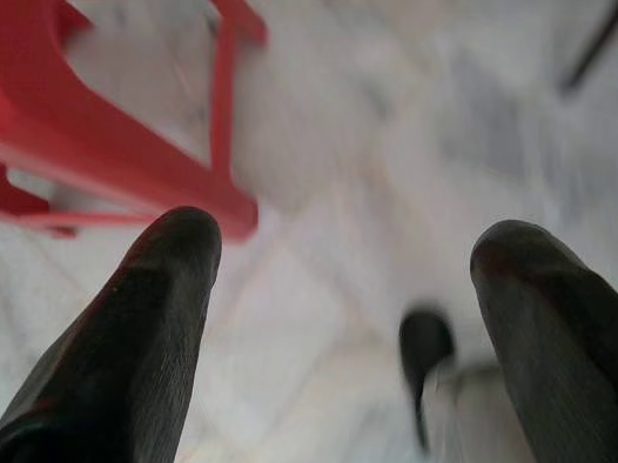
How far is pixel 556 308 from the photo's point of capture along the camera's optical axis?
7.1 centimetres

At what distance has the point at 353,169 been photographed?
0.666m

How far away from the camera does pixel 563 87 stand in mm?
634

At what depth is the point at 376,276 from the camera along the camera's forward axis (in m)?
0.647

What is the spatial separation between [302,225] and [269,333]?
0.510 feet

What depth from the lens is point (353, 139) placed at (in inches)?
26.37

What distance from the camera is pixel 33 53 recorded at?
310mm

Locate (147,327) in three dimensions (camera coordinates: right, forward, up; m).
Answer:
(-0.021, 0.063, -0.013)

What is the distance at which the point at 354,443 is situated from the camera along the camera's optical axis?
24.82 inches

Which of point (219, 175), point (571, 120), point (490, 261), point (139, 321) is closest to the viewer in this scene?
point (139, 321)

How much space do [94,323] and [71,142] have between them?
0.333 metres

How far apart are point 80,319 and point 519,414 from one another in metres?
0.073

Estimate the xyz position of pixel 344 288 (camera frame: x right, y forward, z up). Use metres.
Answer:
(0.047, 0.653, -0.078)

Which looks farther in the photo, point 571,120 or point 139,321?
point 571,120

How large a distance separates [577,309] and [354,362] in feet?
1.952

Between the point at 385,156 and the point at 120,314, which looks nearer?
the point at 120,314

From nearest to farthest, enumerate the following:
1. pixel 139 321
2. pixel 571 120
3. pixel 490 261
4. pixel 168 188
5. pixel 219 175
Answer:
1. pixel 139 321
2. pixel 490 261
3. pixel 168 188
4. pixel 219 175
5. pixel 571 120

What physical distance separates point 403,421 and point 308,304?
19.4 centimetres

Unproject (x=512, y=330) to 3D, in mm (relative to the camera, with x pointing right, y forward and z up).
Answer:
(36, 86, -18)

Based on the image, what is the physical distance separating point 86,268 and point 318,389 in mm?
387

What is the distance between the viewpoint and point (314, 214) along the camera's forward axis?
0.669 m

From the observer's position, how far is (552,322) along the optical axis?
0.235 ft

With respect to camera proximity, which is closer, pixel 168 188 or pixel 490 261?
pixel 490 261
